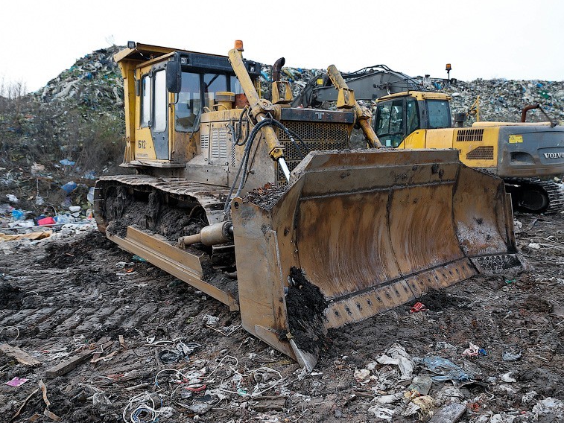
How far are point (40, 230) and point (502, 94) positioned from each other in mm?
19109

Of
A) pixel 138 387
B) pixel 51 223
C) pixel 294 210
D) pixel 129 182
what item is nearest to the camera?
pixel 138 387

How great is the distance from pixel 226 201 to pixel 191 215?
1028mm

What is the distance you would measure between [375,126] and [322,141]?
5.43 m

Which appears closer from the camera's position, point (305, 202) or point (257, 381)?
point (257, 381)

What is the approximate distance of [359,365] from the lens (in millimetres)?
3335

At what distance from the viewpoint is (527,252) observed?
21.0 ft

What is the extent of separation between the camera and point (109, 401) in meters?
3.06

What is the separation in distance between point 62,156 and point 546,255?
35.4 ft

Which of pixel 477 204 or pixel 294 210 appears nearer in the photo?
pixel 294 210

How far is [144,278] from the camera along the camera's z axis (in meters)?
5.84

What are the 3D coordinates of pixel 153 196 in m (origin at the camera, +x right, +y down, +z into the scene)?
(-1.63, -0.18, 6.16)

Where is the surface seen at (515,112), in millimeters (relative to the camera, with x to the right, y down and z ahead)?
(9352, -3958, 19135)

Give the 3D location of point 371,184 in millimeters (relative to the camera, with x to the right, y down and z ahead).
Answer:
(835, -254, 4474)

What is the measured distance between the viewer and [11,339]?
415 centimetres

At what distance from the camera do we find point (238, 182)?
515 cm

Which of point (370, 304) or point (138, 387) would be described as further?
point (370, 304)

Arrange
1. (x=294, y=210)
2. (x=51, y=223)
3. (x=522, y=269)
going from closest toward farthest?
(x=294, y=210)
(x=522, y=269)
(x=51, y=223)

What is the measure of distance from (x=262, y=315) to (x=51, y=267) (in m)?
4.12

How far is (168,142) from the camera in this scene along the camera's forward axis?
20.2 feet

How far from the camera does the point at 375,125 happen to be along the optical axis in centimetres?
1043

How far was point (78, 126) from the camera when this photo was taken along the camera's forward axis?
12616 millimetres

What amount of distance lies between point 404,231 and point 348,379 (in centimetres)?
215
